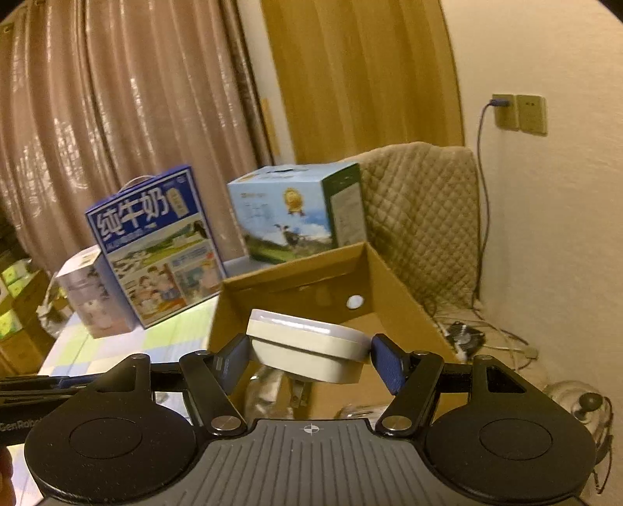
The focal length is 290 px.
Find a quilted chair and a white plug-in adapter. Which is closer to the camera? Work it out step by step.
Quilted chair: at (421, 226), depth ~ 73.4 cm
White plug-in adapter: at (310, 345), depth ~ 12.1 cm
Depths: 12.1 < 73.4
Closer to the camera: white plug-in adapter
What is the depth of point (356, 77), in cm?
59.1
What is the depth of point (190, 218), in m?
0.524
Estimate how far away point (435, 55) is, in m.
0.582
